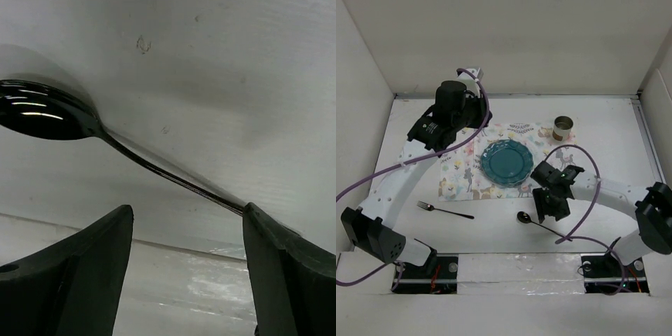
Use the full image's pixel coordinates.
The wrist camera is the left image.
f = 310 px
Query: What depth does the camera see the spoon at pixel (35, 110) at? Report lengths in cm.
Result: 15.3 centimeters
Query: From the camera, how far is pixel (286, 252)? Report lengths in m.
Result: 0.082 meters
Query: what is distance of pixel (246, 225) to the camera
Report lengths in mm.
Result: 133 millimeters
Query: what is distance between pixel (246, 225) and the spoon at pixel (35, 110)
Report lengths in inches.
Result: 4.5 inches
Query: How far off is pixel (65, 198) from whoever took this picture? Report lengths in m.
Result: 0.227 meters
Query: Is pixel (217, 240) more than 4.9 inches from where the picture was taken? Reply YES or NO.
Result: YES
